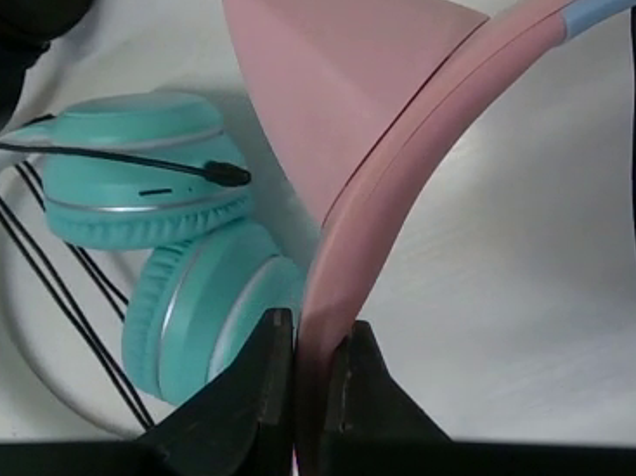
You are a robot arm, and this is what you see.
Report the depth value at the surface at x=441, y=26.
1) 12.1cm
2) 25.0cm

1

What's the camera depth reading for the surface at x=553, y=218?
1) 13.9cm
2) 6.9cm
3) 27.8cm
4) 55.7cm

3

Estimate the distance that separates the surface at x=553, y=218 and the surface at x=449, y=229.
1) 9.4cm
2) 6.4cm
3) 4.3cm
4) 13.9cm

3

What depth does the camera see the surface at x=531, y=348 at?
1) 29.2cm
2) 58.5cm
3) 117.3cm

1

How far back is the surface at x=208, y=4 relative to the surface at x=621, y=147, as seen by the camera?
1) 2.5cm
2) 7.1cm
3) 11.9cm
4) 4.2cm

4

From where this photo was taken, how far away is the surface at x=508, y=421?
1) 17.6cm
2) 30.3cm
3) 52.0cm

2

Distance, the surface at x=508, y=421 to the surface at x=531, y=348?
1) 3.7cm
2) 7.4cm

1

